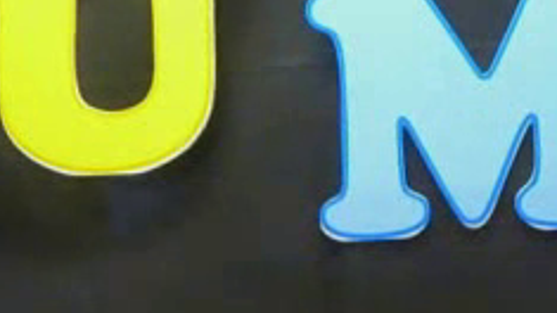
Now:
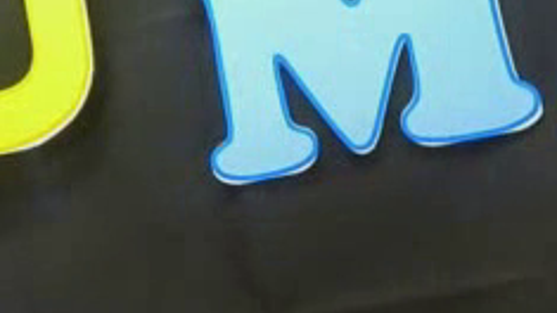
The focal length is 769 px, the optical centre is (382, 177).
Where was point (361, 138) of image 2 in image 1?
[474, 212]
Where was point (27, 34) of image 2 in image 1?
[150, 58]
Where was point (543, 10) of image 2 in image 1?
out of view
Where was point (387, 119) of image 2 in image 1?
[502, 196]
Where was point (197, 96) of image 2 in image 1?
[316, 145]
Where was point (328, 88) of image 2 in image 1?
[448, 157]
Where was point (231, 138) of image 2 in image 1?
[343, 193]
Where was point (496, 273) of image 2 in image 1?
out of view
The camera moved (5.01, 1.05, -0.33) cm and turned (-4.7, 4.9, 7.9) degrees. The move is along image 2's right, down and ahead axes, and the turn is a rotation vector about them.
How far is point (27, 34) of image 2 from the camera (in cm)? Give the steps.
In image 1: (150, 58)
Lens distortion: too large to triangulate
Depth ≈ 77.3 cm
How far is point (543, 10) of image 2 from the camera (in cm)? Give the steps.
In image 1: out of view, so can't triangulate
Depth ≈ 75.9 cm
